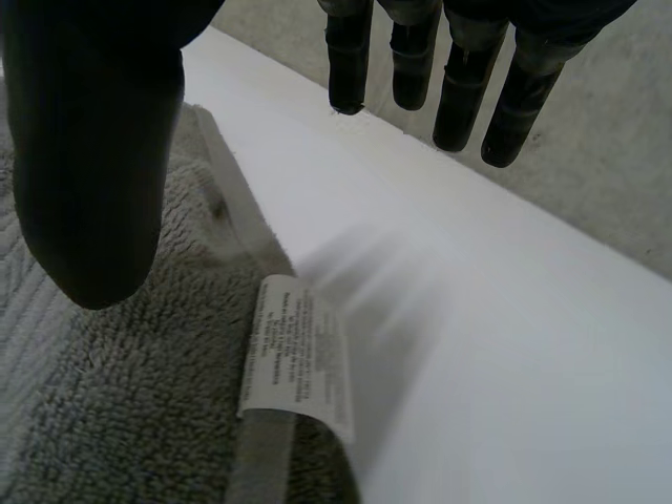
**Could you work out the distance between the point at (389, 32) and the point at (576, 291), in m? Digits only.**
0.404

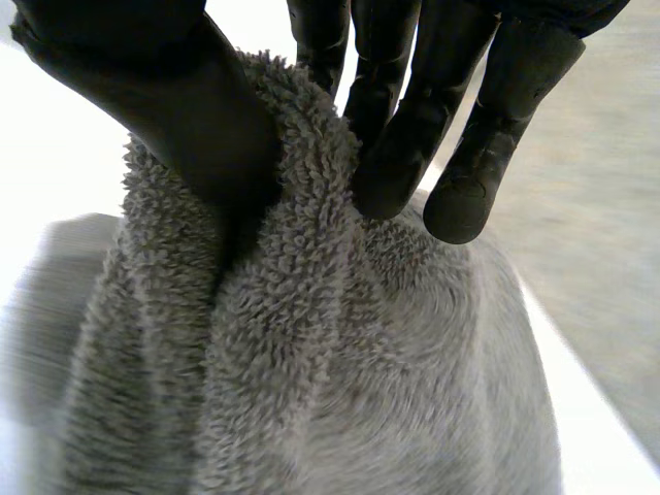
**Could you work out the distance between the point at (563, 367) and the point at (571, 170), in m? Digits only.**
0.311

